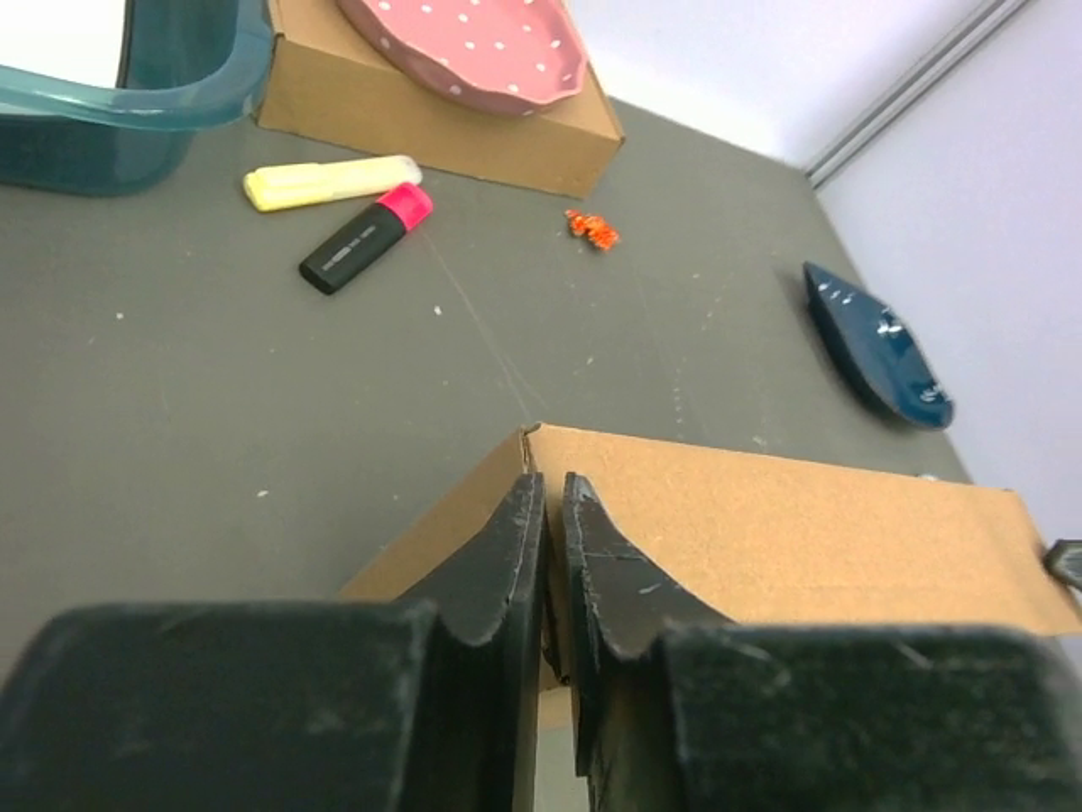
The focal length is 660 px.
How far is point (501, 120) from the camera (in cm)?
45.3
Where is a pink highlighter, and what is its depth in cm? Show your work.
Pixel: (366, 237)
Endpoints: (352, 220), (380, 254)
Span in the image = sqrt((380 - 352)^2 + (254 - 220)^2) = 44 px
Actual span: about 2.5 cm
Depth = focal length * actual span / span in the image = 660 * 2.5 / 44 = 37.5 cm
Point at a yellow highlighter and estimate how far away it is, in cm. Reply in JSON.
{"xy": [298, 185], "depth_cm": 37.9}
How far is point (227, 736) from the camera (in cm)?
3.0
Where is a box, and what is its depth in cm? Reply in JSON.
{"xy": [335, 92], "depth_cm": 39.8}
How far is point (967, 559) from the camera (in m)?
0.234
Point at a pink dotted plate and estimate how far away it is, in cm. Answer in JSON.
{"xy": [509, 58], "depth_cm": 46.0}
